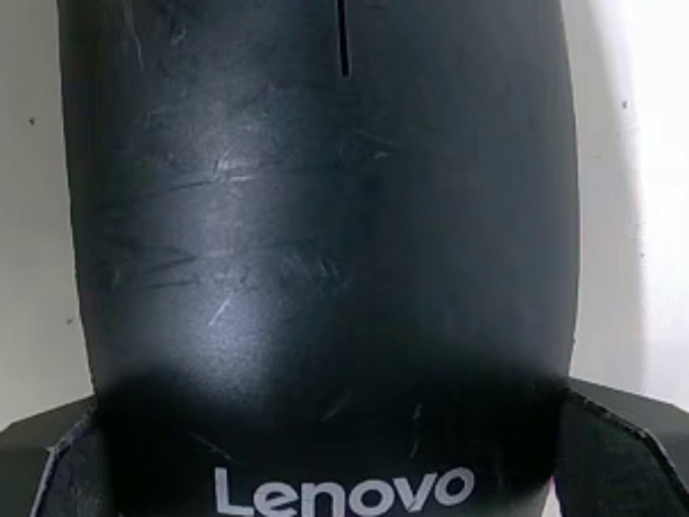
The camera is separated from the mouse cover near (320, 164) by 8.3 centimeters.
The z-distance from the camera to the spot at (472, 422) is 8.5 centimeters.
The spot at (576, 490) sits 9.2 centimeters from the camera.
